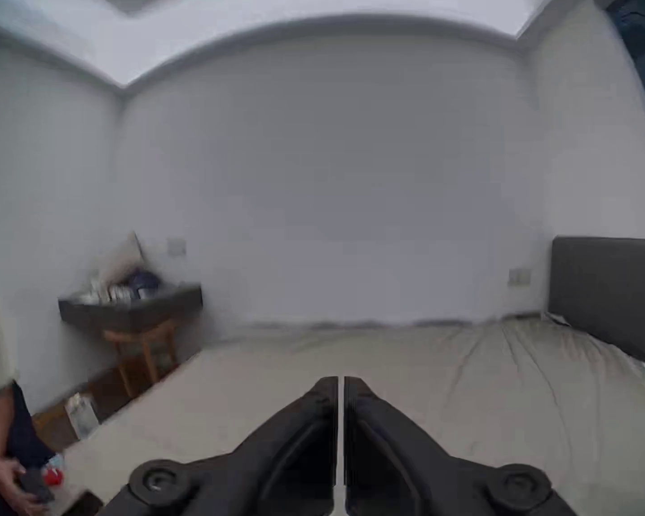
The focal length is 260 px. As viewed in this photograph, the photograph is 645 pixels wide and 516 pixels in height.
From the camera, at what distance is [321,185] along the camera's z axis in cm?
89.6

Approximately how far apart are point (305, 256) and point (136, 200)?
0.912 meters

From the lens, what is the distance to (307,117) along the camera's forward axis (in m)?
0.872

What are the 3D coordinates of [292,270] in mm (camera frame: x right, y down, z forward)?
(-112, 47, 952)

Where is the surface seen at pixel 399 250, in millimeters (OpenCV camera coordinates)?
(271, -28, 870)

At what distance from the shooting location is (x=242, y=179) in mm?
946

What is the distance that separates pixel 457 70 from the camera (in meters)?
0.732

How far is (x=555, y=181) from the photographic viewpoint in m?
0.709

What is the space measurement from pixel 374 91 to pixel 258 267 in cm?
80.5

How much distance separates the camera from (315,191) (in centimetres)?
90.3

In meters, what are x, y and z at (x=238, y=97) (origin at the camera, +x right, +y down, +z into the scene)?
(-0.361, -0.668, 0.904)

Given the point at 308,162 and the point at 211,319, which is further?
the point at 211,319

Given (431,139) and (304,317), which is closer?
(431,139)

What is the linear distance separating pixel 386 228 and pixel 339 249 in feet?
0.597

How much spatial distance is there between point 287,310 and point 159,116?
3.665ft

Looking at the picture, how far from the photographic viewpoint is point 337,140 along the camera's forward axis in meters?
0.865

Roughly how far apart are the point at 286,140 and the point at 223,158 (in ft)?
0.886

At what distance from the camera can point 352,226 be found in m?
0.892

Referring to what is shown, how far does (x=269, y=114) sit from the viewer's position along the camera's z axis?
0.893m

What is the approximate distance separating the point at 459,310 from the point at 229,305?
918 mm

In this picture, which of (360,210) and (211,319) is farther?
(211,319)
